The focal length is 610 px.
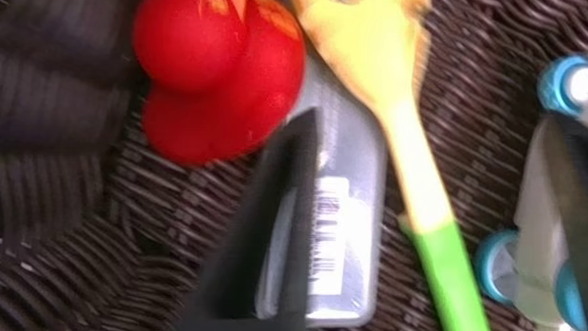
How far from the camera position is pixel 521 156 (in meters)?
0.217

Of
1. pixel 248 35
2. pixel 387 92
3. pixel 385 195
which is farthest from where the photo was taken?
pixel 385 195

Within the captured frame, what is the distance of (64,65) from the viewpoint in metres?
0.146

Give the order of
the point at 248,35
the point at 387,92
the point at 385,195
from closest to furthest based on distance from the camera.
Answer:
the point at 248,35 → the point at 387,92 → the point at 385,195

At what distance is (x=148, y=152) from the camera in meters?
0.191

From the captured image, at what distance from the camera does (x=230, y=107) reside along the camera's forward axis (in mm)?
160

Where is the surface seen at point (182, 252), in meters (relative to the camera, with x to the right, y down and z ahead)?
(-0.033, 0.026, 0.195)

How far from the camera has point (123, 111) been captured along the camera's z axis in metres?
0.187

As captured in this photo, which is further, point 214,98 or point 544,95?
point 544,95

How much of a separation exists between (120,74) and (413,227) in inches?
3.90

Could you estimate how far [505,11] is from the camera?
20.9 centimetres

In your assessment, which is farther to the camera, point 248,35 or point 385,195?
point 385,195

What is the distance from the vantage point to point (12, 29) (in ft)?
0.398

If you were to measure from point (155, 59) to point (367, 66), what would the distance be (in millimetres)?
58

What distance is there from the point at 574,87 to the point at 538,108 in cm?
3.8

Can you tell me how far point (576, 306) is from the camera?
0.162 meters

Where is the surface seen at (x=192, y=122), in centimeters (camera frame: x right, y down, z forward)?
(-2.6, -1.1, 16.5)

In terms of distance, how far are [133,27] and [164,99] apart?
20mm

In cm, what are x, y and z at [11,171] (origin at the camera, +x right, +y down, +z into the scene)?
(-6.1, 0.1, 14.3)

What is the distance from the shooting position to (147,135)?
17.6 cm

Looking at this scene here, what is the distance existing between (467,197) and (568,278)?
5.5 cm

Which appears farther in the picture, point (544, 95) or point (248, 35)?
point (544, 95)

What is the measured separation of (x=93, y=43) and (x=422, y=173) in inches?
3.86
